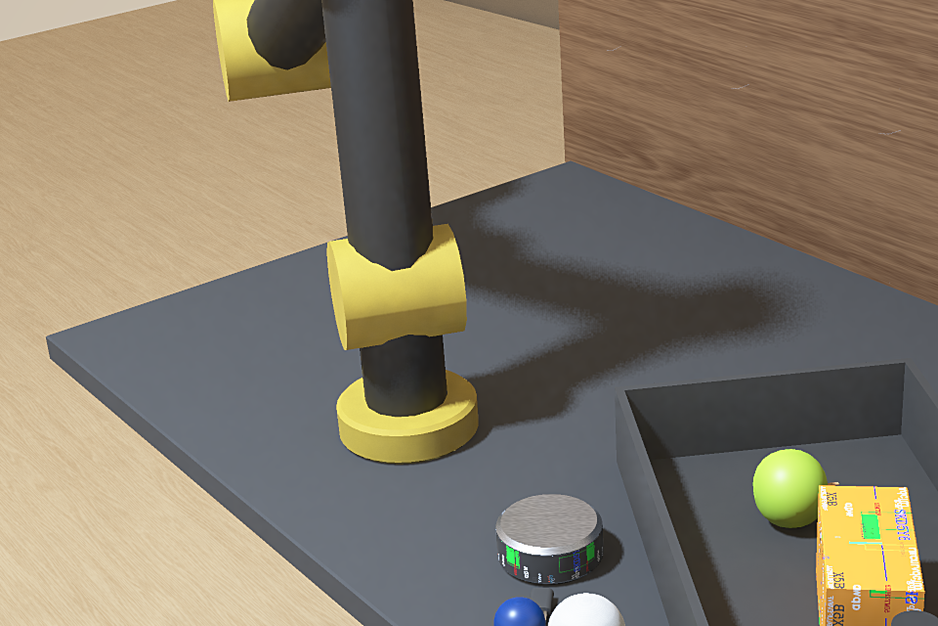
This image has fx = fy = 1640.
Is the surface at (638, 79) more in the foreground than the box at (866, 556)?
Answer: No
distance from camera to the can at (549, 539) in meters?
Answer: Approximately 1.28 m
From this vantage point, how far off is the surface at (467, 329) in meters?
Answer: Approximately 1.70 m
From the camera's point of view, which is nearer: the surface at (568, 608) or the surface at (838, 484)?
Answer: The surface at (568, 608)
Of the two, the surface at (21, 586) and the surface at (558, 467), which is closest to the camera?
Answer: The surface at (558, 467)
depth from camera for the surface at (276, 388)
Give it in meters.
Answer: Approximately 1.61 m
